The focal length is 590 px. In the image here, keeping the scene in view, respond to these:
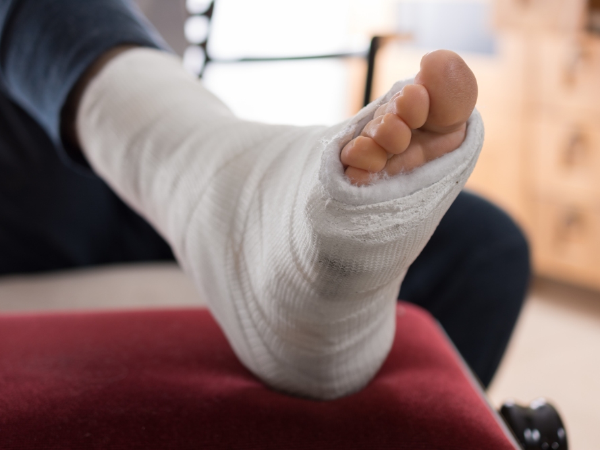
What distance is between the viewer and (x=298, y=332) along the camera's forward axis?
407 millimetres

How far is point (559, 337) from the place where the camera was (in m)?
1.43

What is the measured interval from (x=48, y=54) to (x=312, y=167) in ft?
1.11

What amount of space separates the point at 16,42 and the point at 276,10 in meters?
1.68

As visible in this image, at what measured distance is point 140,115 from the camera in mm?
514

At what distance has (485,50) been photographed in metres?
1.82

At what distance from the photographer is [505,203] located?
5.78 ft

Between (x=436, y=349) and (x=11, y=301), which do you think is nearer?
(x=436, y=349)

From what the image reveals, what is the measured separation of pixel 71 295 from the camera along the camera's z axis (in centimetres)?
73

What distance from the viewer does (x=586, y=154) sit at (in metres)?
1.52

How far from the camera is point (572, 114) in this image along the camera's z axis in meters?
1.53

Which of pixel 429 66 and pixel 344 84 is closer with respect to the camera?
pixel 429 66

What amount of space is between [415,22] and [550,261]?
0.95m

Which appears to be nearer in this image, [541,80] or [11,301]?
[11,301]

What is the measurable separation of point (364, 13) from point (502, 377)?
4.80 feet

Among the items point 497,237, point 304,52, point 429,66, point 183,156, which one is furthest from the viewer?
point 304,52

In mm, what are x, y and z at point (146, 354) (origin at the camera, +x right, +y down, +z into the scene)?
(-125, 105, 480)

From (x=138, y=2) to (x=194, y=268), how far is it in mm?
783

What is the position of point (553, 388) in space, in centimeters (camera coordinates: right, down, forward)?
(52, 34, 121)

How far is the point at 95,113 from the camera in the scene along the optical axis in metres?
0.53

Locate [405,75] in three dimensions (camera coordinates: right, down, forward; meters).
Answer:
(0.35, -0.49, 1.94)

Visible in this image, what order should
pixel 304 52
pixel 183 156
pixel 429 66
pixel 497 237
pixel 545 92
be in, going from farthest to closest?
pixel 304 52 > pixel 545 92 > pixel 497 237 > pixel 183 156 > pixel 429 66

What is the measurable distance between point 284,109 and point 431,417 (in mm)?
1870
